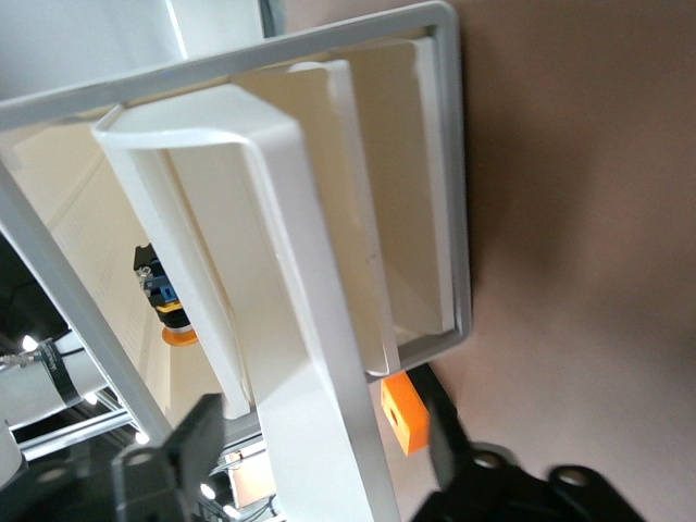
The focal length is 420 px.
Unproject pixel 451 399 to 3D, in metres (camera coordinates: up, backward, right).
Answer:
(-0.158, -0.496, 0.118)

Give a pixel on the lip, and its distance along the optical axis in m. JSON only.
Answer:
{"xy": [294, 271], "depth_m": 0.127}

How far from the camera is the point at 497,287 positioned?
1.086ft

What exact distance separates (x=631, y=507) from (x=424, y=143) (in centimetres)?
26.6

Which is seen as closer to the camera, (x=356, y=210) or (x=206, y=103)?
(x=206, y=103)

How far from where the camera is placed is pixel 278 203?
0.113 m

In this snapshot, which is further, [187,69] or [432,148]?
[432,148]

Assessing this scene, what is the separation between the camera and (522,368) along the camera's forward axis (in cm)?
33.2

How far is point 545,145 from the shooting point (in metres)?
0.239

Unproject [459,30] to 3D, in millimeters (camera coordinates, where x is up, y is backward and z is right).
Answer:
(156, -277, 72)

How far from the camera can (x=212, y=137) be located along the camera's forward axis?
0.113 m

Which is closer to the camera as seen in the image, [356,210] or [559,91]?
[559,91]

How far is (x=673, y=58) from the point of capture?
163 millimetres

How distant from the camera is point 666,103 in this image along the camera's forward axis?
0.171 meters

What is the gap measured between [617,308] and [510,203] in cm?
9.4

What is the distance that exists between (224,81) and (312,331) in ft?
0.569

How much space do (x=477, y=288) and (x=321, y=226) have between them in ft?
0.880

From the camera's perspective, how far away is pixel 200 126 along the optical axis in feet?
0.402
